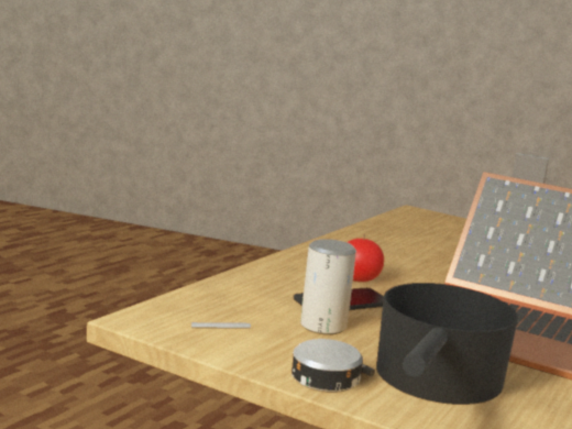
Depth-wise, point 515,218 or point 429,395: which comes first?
Should be point 429,395.
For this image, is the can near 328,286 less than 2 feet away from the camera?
no
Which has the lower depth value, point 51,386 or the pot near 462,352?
The closer one is the pot near 462,352.
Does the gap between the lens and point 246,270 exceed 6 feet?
no
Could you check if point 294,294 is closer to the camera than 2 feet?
no
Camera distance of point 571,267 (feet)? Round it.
About 4 feet.
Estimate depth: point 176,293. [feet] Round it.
About 4 feet from the camera.
